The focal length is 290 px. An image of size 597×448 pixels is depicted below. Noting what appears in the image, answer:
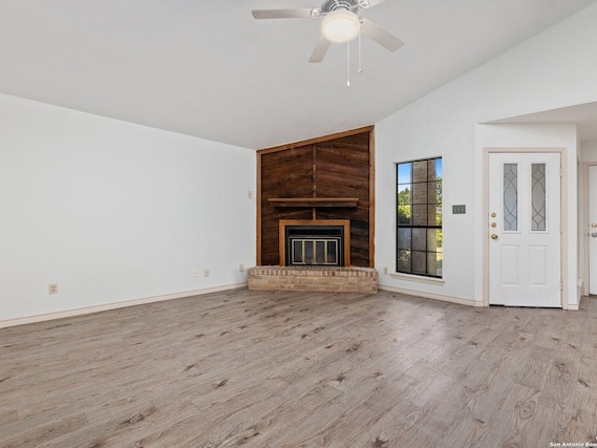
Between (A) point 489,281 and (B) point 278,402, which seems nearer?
(B) point 278,402

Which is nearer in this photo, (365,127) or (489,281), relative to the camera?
(489,281)

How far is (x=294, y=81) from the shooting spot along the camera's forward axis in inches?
132

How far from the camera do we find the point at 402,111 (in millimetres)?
4519

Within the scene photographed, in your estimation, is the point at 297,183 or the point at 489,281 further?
the point at 297,183

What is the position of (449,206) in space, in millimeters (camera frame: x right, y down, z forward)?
(2114, -251, 4079)

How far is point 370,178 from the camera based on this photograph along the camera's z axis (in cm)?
486

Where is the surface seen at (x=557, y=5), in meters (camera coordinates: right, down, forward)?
(2.57, -2.16, 2.87)

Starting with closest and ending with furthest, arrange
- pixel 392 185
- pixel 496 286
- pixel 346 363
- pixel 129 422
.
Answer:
pixel 129 422 → pixel 346 363 → pixel 496 286 → pixel 392 185

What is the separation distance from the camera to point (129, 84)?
3.09 metres

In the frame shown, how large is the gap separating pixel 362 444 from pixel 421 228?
3.50m

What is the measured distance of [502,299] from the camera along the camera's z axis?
378 centimetres

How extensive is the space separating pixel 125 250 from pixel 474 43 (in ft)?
16.2

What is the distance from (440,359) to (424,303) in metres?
1.71

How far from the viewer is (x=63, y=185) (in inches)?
140

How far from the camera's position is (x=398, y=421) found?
1.61 metres

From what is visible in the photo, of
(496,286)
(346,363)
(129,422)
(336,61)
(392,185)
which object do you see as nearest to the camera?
(129,422)

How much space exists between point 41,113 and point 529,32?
18.2 ft

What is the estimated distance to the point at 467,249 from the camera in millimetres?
3902

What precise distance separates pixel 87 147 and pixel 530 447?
4848 mm

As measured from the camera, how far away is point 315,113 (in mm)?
4206

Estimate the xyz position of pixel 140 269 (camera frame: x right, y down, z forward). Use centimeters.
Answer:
(-219, 62, 413)

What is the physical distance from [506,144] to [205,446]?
4.45 metres
